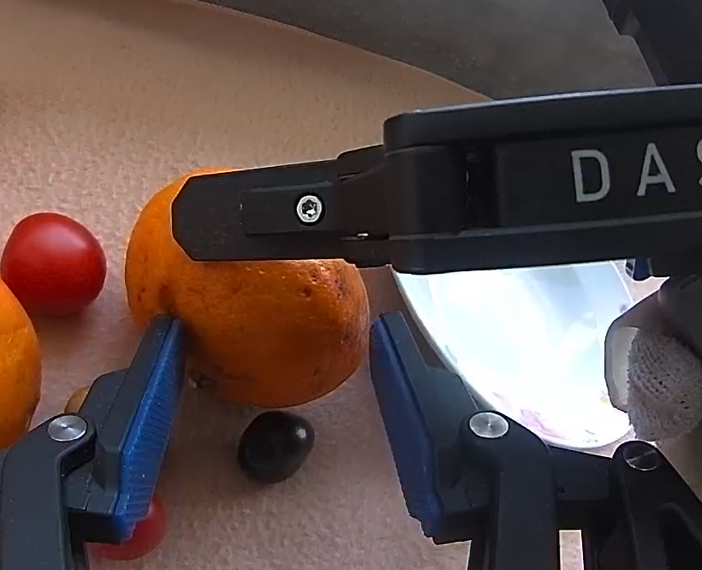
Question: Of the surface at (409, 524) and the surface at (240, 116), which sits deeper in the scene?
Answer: The surface at (240, 116) is the farther one.

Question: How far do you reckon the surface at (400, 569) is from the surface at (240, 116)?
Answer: I get 8.3 inches.

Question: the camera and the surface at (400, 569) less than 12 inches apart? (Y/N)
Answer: Y

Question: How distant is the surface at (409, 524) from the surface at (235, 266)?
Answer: It's about 4.5 inches.

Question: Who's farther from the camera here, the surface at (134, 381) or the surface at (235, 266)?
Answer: The surface at (235, 266), it's more distant.

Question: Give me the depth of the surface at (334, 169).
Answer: I'd say 3.4 inches.

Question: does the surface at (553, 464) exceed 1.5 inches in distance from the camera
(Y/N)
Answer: Y

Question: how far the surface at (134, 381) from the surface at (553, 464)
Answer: That's roughly 2.9 inches.

